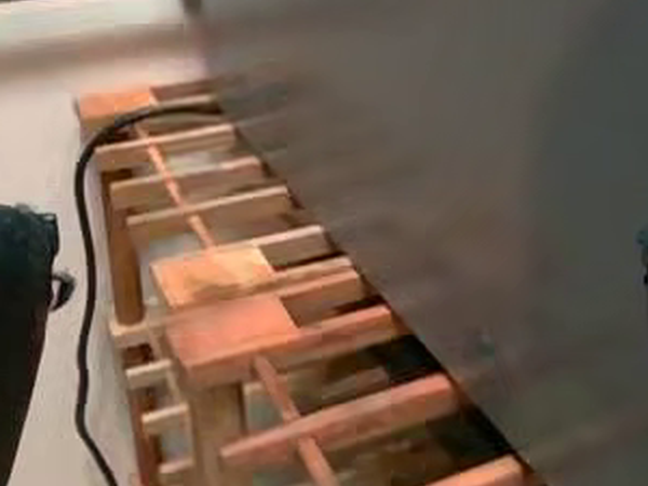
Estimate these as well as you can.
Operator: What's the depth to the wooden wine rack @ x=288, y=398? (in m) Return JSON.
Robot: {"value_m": 0.350}
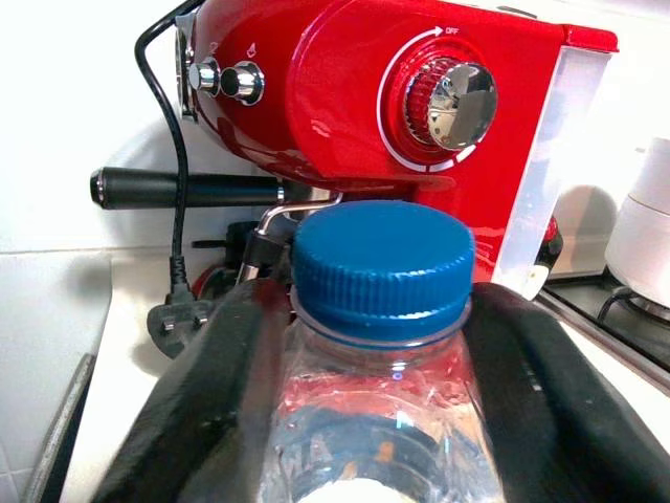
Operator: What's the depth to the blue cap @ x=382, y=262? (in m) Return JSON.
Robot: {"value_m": 0.067}
